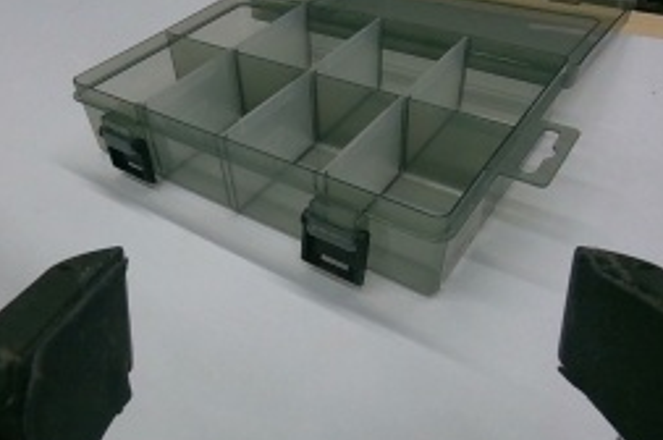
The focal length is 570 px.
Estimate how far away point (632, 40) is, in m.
0.343
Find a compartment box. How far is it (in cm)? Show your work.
Pixel: (334, 103)
Endpoints: (78, 88), (567, 151)
Size in pixels = √((567 - 78)² + (151 - 88)²) = 493 px
Actual size ≈ 21.5 cm
Distance from the camera = focal length × actual size / size in pixels = 570 × 21.5 / 493 = 24.9 cm
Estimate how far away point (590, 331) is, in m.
0.086
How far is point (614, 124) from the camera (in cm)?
28.4
